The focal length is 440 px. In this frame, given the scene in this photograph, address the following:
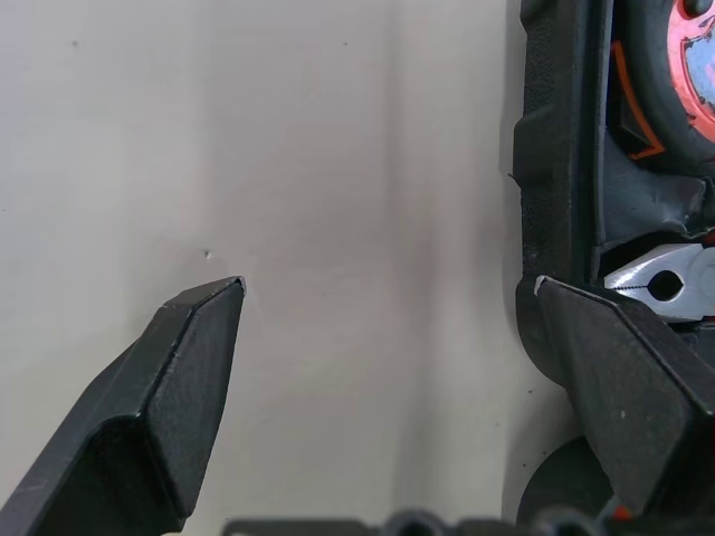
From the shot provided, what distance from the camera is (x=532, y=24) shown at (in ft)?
0.365

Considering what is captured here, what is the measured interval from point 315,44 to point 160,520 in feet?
0.347

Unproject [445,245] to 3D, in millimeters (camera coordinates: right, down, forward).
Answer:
(24, -7, 120)

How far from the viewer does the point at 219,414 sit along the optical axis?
0.084 m

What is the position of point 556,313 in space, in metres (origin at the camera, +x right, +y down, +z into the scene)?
(0.042, 0.009, 0.093)

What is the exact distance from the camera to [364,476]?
116 millimetres

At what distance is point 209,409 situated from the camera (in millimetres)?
79

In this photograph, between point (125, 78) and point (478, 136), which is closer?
point (125, 78)

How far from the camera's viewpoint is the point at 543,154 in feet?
0.353

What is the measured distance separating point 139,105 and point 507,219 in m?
0.098

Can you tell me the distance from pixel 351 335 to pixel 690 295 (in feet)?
0.285

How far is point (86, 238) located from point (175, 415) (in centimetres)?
5.5

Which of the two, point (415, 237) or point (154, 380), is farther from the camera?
point (415, 237)

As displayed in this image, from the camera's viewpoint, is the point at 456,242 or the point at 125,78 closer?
the point at 125,78

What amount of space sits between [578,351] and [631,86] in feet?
0.219

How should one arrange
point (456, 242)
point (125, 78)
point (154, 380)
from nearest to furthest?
point (154, 380) → point (125, 78) → point (456, 242)

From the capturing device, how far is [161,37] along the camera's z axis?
0.101 metres

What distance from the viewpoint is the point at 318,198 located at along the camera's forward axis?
11.1 centimetres

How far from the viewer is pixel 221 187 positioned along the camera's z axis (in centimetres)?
10.6

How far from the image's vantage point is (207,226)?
105 millimetres

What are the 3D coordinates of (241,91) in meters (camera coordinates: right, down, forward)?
(-0.028, -0.043, 0.106)

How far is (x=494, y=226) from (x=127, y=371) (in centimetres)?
9.7

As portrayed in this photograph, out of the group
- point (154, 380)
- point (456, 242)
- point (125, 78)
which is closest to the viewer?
point (154, 380)
